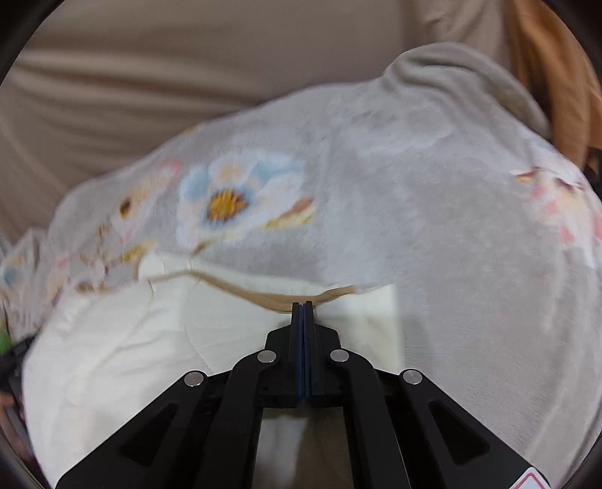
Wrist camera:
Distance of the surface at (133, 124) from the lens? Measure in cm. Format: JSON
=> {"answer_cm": 35.6}
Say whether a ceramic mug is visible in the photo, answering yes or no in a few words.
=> No, there's no mug visible.
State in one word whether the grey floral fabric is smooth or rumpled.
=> Rumpled
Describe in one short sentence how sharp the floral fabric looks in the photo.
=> The floral fabric looks soft and slightly blurry.
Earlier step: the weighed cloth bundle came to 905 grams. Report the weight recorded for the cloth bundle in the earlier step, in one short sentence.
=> The cloth bundle weighed 905 grams.
